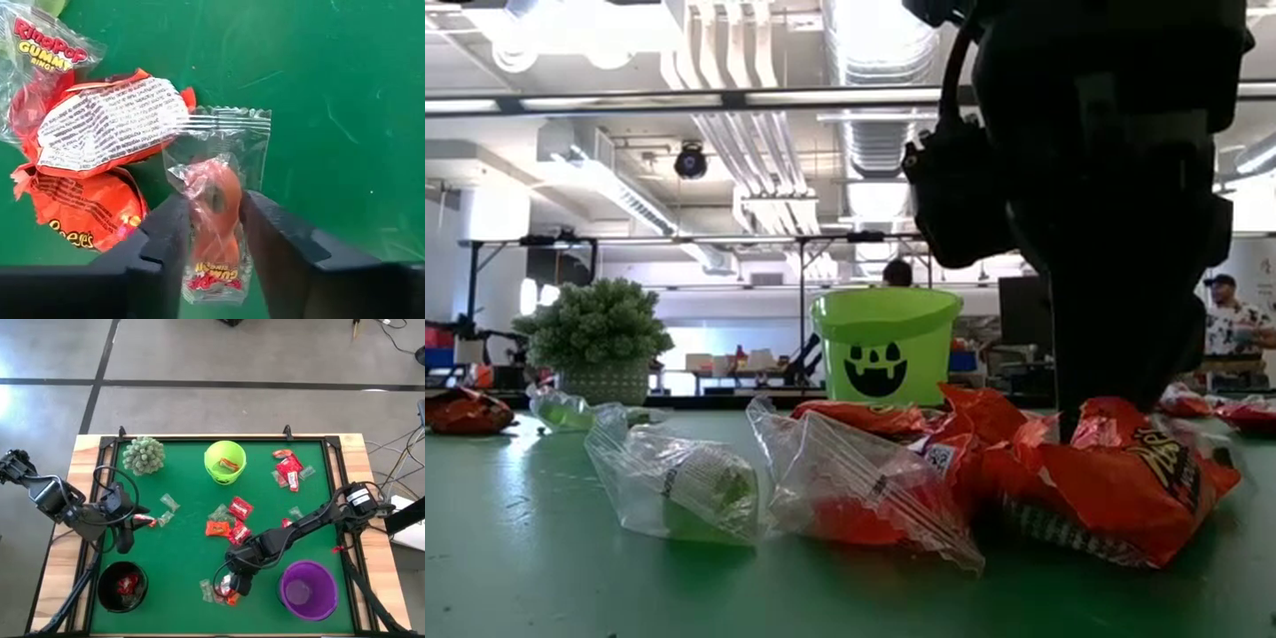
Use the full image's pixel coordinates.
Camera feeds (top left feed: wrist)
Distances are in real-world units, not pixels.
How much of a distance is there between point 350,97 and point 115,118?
0.261ft

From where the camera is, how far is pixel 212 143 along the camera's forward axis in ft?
0.34

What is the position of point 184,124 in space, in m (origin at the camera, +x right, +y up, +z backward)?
(-0.010, 0.013, -0.103)

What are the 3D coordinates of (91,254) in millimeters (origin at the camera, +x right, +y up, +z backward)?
(-61, -48, -142)

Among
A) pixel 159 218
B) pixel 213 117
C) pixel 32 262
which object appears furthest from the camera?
pixel 32 262

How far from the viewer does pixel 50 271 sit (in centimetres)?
3.4

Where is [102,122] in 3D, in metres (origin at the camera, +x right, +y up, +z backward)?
(-0.041, 0.014, -0.105)

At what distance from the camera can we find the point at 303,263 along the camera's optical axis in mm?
63

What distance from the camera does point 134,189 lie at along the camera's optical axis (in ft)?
0.37

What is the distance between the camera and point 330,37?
90 millimetres

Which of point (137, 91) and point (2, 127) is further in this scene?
point (2, 127)

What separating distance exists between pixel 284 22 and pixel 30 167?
4.61 inches

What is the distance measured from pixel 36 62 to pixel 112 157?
0.172 feet

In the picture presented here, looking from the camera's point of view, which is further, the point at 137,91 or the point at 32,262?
the point at 32,262

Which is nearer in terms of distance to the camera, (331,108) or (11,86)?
(331,108)

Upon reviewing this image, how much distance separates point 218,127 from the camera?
0.333 feet

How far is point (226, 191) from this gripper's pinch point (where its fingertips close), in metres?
0.009

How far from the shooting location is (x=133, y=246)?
0.06 meters

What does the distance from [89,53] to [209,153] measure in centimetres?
6.6

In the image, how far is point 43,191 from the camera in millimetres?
120

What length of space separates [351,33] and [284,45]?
0.76 inches

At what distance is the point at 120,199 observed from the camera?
0.11 metres

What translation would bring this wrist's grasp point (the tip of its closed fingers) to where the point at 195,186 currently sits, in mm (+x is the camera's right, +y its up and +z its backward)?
(-10, 8, 7)

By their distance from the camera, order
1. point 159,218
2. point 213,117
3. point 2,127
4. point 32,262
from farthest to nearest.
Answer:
1. point 32,262
2. point 2,127
3. point 213,117
4. point 159,218

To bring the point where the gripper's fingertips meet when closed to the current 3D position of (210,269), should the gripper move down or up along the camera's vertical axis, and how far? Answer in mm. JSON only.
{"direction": "down", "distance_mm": 24}

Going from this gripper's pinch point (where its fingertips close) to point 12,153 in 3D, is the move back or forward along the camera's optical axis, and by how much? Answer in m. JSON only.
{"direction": "forward", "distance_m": 0.037}

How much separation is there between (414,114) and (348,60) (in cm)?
2.5
